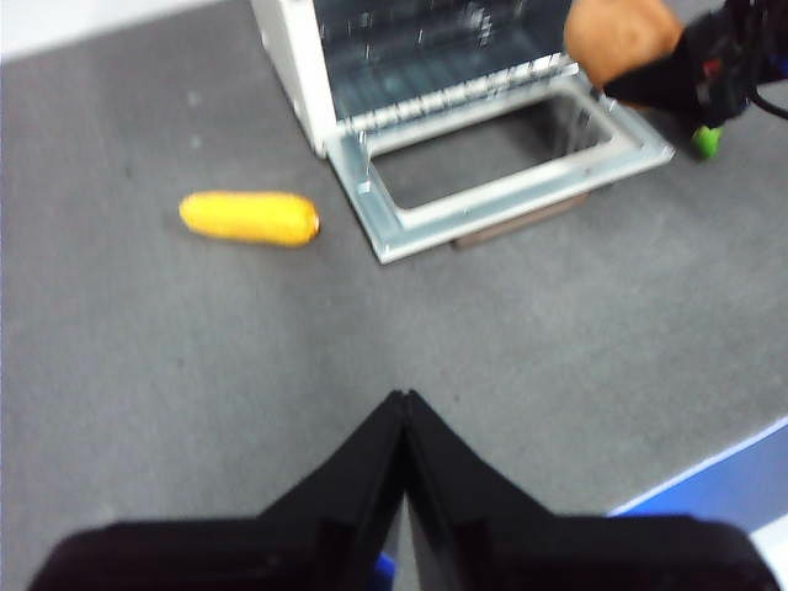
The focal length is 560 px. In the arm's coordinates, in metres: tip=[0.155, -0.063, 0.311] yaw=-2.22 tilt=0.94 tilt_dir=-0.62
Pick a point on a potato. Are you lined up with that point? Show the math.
Potato: at (618, 35)
Where the gripper would land if lowered straight down: below the image
Error right in the image: about 0.148 m
Error up in the image: about 0.333 m
Image right, in the arm's axes = (cos(yaw), sin(yaw)) = (cos(-2.22), sin(-2.22)) = (-0.605, -0.797)
Image up, in the arm's axes = (-sin(yaw), cos(yaw)) = (0.797, -0.605)
Move = error right * image right + error up * image up = 0.148 * (-0.605, -0.797) + 0.333 * (0.797, -0.605) = (0.176, -0.319) m
New position = tip + move = (0.155, -0.063) + (0.176, -0.319) = (0.331, -0.382) m
Length of the move = sqrt(0.176^2 + (-0.319)^2) = 0.364 m
Lined up (within 0.02 m)? 0.364 >= 0.02, so no
